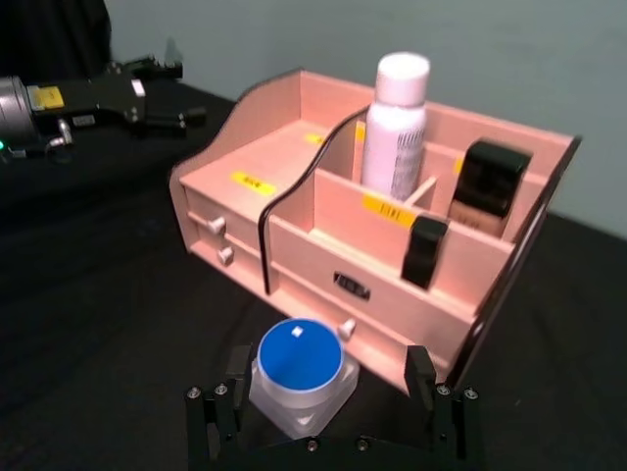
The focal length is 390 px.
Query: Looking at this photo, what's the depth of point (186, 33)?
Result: About 0.725 m.
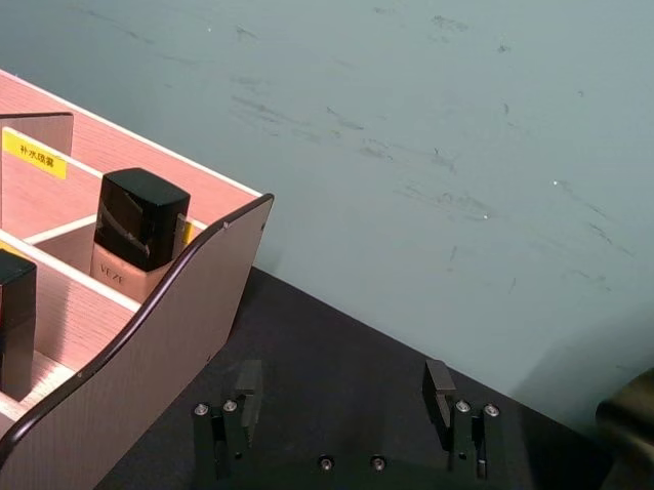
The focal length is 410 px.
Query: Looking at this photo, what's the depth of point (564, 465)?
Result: About 0.355 m.
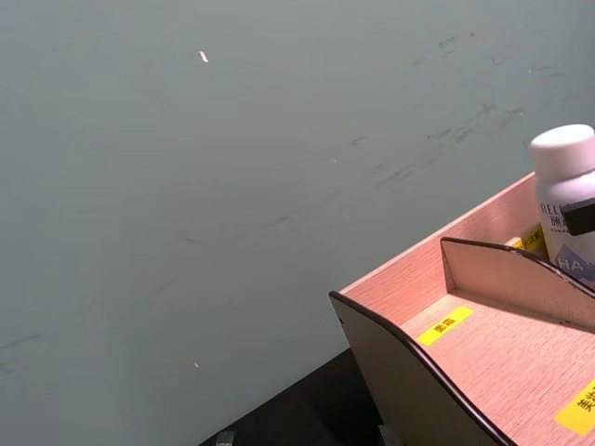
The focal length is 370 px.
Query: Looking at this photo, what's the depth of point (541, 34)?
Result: About 0.454 m.
